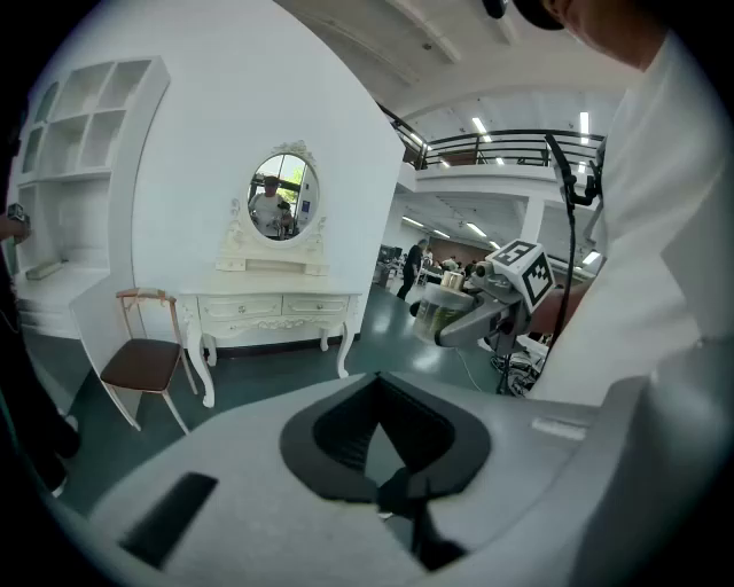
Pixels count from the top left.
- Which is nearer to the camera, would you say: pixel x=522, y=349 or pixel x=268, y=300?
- Pixel x=522, y=349
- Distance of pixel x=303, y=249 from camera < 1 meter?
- No
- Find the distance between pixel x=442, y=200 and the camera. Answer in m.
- 3.56 meters
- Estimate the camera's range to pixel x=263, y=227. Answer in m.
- 1.08 meters
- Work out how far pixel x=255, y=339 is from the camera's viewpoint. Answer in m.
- 1.42 meters
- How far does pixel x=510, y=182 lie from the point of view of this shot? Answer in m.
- 2.00 meters
